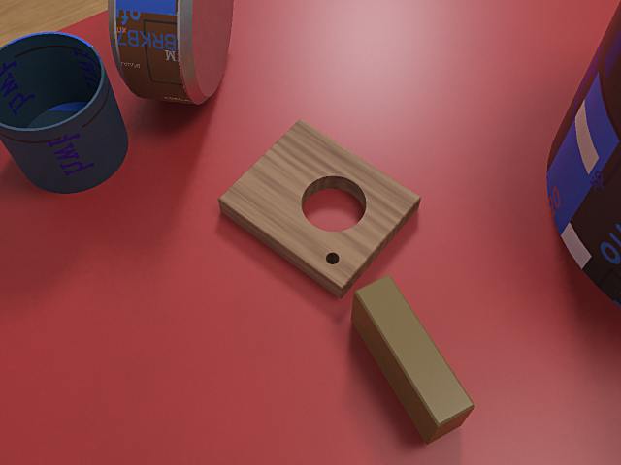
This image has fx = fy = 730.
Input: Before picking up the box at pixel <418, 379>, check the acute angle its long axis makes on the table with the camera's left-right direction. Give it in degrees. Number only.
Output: 62
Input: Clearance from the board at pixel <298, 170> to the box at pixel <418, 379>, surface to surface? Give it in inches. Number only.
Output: 0.4
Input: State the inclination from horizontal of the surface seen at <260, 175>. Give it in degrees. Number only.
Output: 0
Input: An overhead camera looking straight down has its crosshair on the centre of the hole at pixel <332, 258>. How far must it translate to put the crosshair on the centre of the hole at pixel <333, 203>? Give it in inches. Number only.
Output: 1.1
